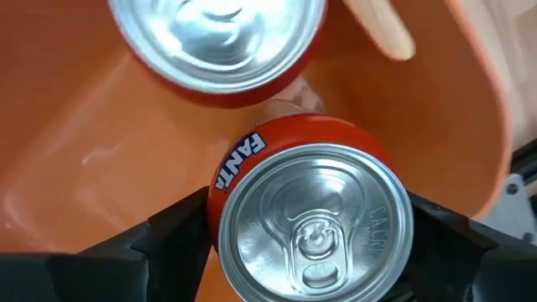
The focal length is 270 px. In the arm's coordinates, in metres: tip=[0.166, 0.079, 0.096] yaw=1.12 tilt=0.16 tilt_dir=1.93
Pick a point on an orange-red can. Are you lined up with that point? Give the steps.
Orange-red can: at (312, 220)
Spot straight below the gripper: (299, 199)
Gap right in the picture ≈ -0.004 m
Gap up in the picture ≈ 0.008 m (measured in the arm's xy plane; from this camera angle, the point appears below the landing spot)
Picture right, in the arm's axes = (cos(yaw), sin(yaw)) = (cos(1.12), sin(1.12)) = (0.436, 0.900)
Picture up, in the arm's axes = (-sin(yaw), cos(yaw)) = (-0.900, 0.436)
Move = gap right × picture right + gap up × picture up = -0.004 × (0.436, 0.900) + 0.008 × (-0.900, 0.436) = (-0.009, 0.000) m
Goal = tip + move = (0.166, 0.079) + (-0.009, 0.000) = (0.157, 0.079) m
Distance to move = √((-0.009)² + 0.000²) = 0.009 m
Lined up (within 0.02 m)? 0.009 < 0.02, so yes
